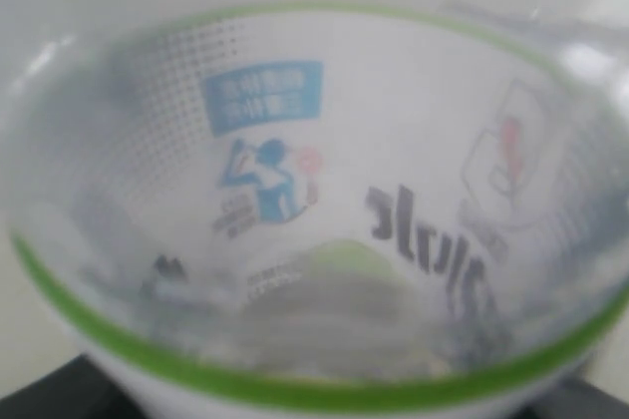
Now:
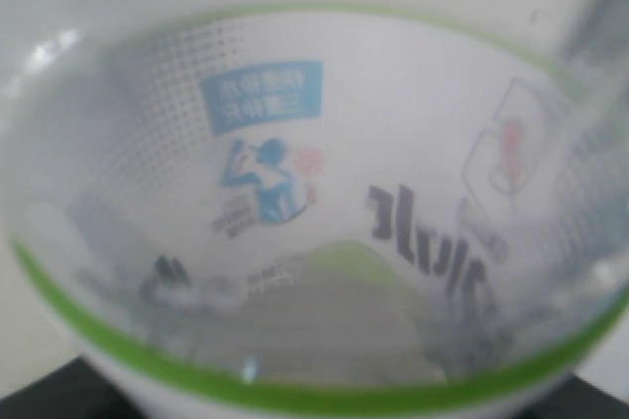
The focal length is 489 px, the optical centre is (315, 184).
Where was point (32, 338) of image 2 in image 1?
[25, 357]
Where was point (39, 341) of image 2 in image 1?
[32, 359]
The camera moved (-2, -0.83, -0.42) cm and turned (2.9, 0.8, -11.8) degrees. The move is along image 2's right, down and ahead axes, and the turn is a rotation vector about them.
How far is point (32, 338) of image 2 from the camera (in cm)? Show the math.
In image 1: (25, 357)
Lens distortion: small
Corrected for the turn = (25, 357) rotated by (-2.9, -0.8, 11.8) degrees = (-22, 321)
Parallax in x = -22 − 32 = -54 px
Pixels from centre = -22 − 315 = -337 px
Depth = (focal length × move right − pixels from centre × move ahead) / parallax = (489 × (-2) − (-337) × (-0.42)) / (-54) = (-978 − 141.54) / (-54) = -1119.54 / (-54) = 20.7 cm
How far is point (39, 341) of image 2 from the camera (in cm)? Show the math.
In image 1: (32, 359)
Lens distortion: small
Corrected for the turn = (32, 359) rotated by (-2.9, -0.8, 11.8) degrees = (-15, 324)
Parallax in x = -15 − 39 = -54 px
Pixels from centre = -15 − 315 = -330 px
Depth = (focal length × move right − pixels from centre × move ahead) / parallax = (489 × (-2) − (-330) × (-0.42)) / (-54) = (-978 − 138.6) / (-54) = -1116.6 / (-54) = 20.7 cm
